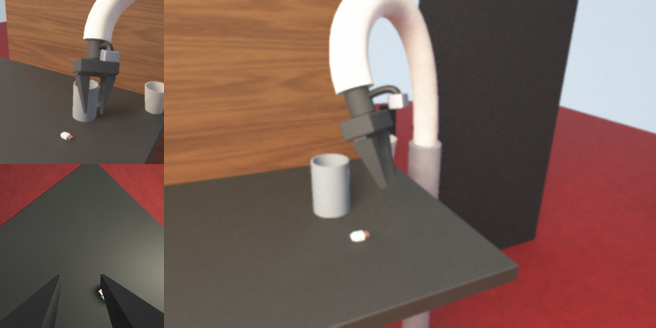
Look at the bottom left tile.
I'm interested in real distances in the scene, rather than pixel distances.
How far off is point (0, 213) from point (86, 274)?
3.874 feet

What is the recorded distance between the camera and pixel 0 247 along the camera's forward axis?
0.189 meters

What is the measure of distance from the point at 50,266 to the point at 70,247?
44mm

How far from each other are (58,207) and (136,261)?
165mm

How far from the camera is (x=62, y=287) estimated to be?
196mm

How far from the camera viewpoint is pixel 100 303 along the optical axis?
0.666 ft

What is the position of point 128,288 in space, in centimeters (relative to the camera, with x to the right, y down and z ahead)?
(7.5, 7.0, 21.7)

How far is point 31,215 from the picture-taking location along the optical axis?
20.8cm

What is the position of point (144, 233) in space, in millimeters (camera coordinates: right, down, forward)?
(116, -24, 244)

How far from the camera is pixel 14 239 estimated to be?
19.5cm

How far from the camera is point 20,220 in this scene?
203 mm

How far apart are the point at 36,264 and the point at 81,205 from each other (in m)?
0.129

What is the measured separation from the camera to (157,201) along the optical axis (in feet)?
4.686

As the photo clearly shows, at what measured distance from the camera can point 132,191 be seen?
4.568 feet

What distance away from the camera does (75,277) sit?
203mm

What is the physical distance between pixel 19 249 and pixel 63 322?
128 millimetres

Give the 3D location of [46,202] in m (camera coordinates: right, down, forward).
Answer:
(-0.062, -0.076, 0.218)
